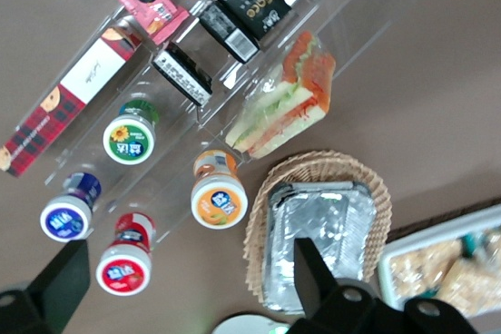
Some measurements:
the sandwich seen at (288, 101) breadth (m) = 0.06
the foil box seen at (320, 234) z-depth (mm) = 579
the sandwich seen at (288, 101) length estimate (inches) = 6
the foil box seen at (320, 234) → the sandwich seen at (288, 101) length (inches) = 15
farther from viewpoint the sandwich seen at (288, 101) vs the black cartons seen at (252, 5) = black cartons
